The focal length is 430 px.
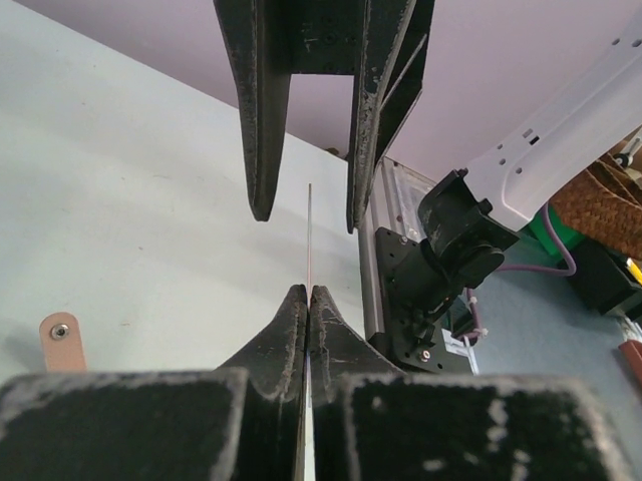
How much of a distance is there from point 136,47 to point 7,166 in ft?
1.09

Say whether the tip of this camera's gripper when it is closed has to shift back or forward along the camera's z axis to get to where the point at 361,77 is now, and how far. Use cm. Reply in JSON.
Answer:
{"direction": "back", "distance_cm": 1.8}

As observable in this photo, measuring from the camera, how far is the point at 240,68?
0.444 feet

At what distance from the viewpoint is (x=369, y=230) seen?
548 millimetres

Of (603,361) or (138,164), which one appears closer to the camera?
(138,164)

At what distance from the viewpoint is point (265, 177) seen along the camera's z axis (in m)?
0.14

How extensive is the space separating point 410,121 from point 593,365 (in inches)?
17.46

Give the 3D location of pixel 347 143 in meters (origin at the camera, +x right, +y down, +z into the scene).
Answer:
(0.043, -0.161, 0.716)

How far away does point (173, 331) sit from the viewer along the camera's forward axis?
32.2cm

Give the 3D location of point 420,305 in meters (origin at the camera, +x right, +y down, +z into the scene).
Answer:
(0.105, 0.068, 0.457)

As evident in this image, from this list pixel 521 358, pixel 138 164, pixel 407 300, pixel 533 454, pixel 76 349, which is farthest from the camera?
pixel 521 358

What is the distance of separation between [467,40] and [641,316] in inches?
21.41

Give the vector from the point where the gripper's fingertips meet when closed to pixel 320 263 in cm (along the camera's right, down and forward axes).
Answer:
(0.3, 0.6, 31.4)

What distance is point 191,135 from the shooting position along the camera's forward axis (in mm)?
502

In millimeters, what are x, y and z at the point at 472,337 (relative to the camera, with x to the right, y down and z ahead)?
(176, 112, 503)

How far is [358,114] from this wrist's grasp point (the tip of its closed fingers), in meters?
0.06

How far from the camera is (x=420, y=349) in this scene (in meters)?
0.43

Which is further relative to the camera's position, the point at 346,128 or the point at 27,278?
the point at 346,128

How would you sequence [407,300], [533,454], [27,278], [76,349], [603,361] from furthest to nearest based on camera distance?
[603,361] > [407,300] > [27,278] > [76,349] > [533,454]

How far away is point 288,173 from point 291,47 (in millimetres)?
376

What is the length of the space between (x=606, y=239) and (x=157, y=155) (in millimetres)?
676

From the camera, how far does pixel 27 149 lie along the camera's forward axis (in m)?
0.37

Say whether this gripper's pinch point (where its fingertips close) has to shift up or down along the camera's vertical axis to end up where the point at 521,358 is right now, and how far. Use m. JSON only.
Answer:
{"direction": "down", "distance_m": 0.125}

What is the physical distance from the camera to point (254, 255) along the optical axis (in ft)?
1.38

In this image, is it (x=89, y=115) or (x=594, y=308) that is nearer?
(x=89, y=115)

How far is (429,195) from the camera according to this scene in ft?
1.41

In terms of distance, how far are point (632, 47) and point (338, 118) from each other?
42.6cm
